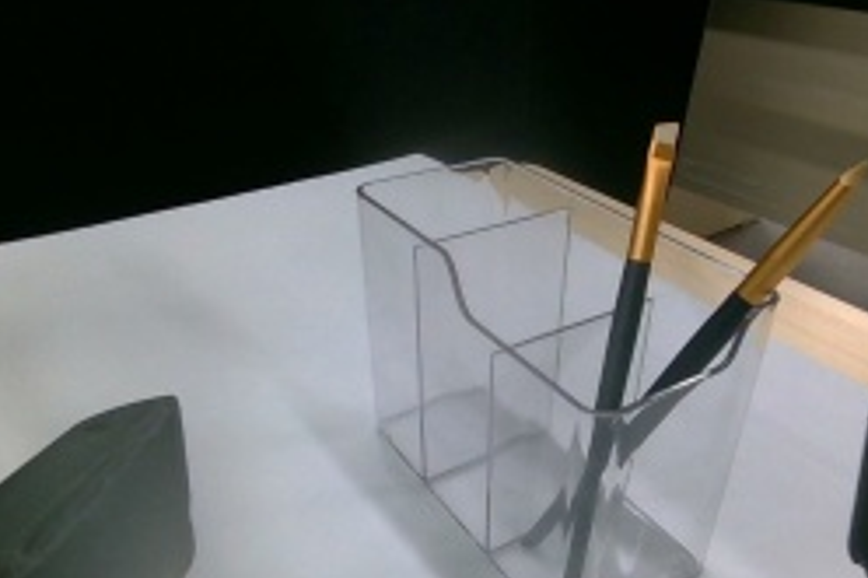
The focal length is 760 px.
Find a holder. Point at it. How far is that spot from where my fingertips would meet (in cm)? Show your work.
Where the fingertips would meet: pixel (514, 425), depth ≈ 11.2 cm
Holder: pixel (582, 488), depth ≈ 18.7 cm
Forward = object depth - fingertip depth = 18.7 - 11.2 = 7.5 cm
Right of the fingertips ≈ 2.3 cm
Down from the fingertips ≈ 2.0 cm
Straight-line distance = sqrt(forward^2 + right^2 + down^2) = sqrt(7.5^2 + 2.3^2 + 2.0^2) = 8.1 cm
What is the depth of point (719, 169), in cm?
156.2
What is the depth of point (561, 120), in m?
1.16
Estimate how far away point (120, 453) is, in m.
0.07
